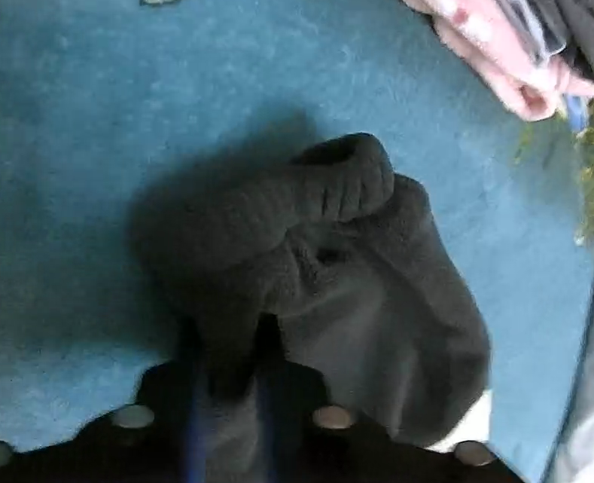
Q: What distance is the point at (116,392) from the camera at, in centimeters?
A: Approximately 11 centimeters.
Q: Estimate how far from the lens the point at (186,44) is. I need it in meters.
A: Approximately 0.12 meters.
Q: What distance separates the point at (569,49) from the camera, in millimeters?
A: Approximately 176 millimeters.
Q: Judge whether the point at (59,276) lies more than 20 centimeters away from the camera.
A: No.
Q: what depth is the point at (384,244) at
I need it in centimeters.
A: Approximately 14 centimeters.
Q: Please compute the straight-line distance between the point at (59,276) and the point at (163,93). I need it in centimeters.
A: Approximately 6 centimeters.
